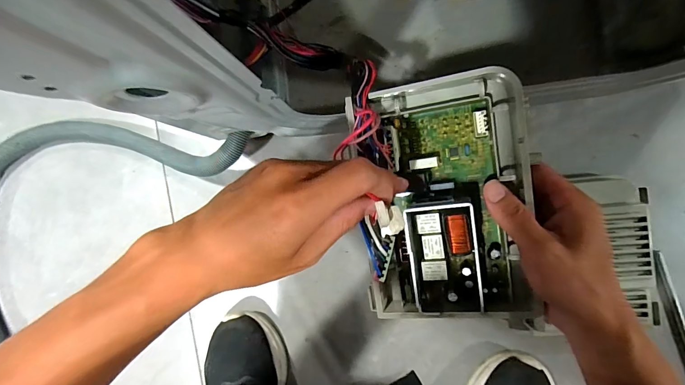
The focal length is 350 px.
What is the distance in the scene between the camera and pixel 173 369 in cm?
48.3

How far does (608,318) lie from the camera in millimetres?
209

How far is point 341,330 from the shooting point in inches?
18.13

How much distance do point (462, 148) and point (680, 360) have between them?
40.9cm

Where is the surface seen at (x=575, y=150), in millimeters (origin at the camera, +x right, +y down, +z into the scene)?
(285, -51, 422)

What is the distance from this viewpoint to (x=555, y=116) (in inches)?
16.18

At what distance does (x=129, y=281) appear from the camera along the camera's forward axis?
190 mm

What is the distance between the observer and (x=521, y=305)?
255mm

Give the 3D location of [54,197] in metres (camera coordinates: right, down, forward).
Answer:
(-0.427, 0.008, 0.519)

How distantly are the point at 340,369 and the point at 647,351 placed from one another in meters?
0.338

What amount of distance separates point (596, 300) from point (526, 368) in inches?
9.40

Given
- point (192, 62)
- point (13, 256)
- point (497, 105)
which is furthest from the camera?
point (13, 256)

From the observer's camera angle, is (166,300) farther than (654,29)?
No

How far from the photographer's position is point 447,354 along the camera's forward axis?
0.443 meters

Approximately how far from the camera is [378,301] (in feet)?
0.942

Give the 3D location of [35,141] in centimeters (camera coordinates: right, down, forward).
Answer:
(-42.4, -7.1, 48.4)

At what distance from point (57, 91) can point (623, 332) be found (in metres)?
0.336

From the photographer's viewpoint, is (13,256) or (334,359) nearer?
(334,359)

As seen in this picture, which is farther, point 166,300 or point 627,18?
point 627,18

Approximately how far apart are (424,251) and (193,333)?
0.377 metres

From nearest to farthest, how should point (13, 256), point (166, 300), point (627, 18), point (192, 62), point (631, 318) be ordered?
point (192, 62), point (166, 300), point (631, 318), point (627, 18), point (13, 256)

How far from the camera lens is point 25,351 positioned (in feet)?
0.590

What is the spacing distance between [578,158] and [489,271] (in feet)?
0.849
